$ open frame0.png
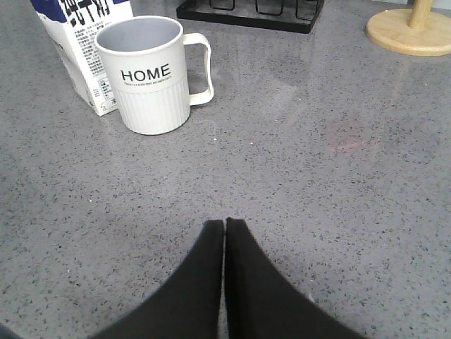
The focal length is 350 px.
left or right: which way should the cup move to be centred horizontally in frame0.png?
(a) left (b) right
b

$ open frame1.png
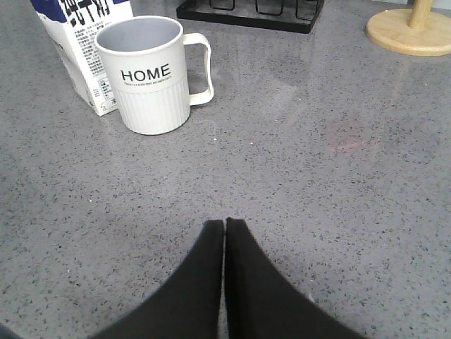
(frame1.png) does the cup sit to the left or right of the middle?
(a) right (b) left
b

